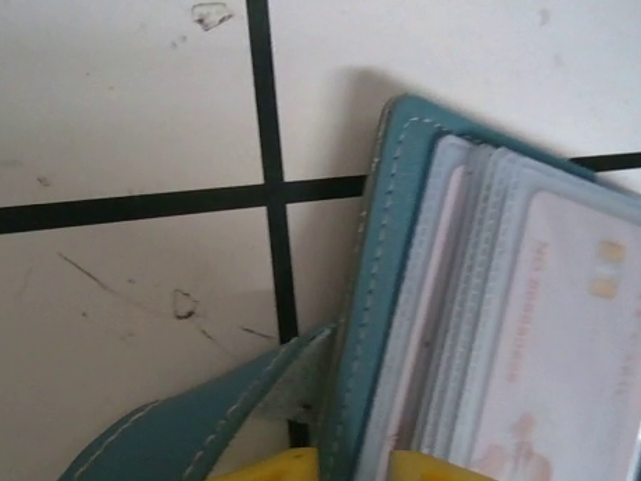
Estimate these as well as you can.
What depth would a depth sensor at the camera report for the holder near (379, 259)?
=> 4.0 inches.
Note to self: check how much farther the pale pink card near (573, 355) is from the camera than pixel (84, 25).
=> 1.0 inches.
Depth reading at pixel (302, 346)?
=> 4.1 inches.
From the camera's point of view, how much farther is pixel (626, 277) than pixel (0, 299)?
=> 1.1 inches.
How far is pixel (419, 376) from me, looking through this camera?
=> 4.0 inches.
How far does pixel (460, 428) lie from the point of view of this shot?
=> 4.0 inches.
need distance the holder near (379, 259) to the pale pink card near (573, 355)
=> 1.9 inches.
